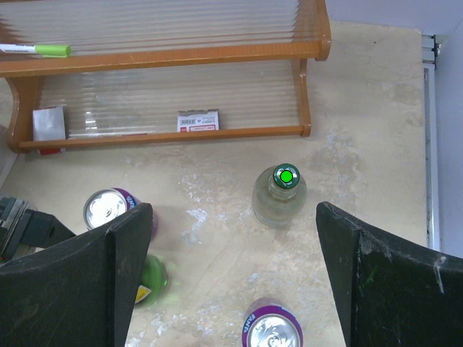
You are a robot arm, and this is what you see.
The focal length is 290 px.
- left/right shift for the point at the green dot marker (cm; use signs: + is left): -5.1
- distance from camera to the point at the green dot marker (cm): 28.3
